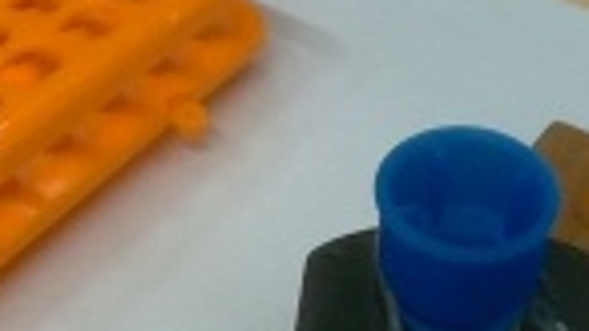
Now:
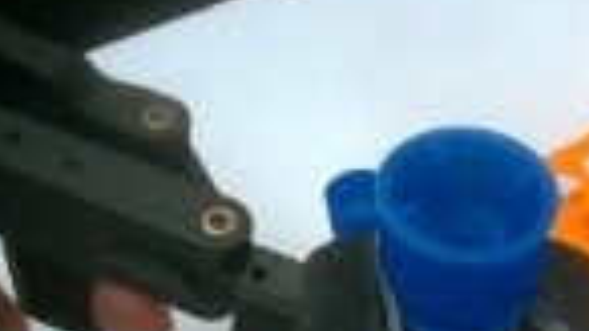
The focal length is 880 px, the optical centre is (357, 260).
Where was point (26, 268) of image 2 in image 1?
out of view
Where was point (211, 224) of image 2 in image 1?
out of view
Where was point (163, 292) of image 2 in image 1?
out of view
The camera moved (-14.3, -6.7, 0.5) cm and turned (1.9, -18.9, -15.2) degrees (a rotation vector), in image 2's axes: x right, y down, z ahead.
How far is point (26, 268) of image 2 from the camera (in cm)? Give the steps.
In image 1: out of view, so can't triangulate
Depth by eye ≈ 15.6 cm
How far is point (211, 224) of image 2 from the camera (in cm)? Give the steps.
In image 1: out of view, so can't triangulate
Depth by eye ≈ 13.1 cm
